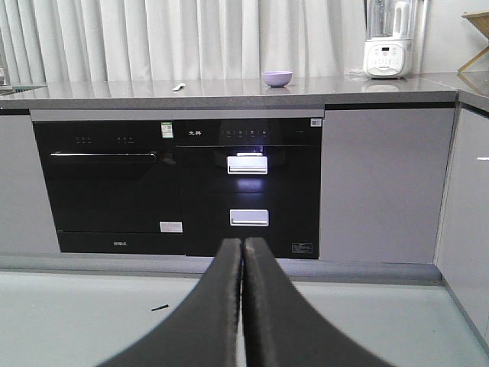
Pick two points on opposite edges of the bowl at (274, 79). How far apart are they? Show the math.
True span ≈ 11.0 cm
Edge pixels: (263, 79), (290, 79)
Apparent span = 290 - 263 = 27 px
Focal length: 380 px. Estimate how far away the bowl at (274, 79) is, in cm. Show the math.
Distance from the camera = focal length · true span / apparent span = 380 · 11.0 / 27 = 154.8 cm
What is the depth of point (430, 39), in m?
1.826
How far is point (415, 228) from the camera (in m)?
1.520
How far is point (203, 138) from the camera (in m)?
1.488
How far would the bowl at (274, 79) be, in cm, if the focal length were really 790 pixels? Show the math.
Distance from the camera = focal length · true span / apparent span = 790 · 11.0 / 27 = 321.9 cm
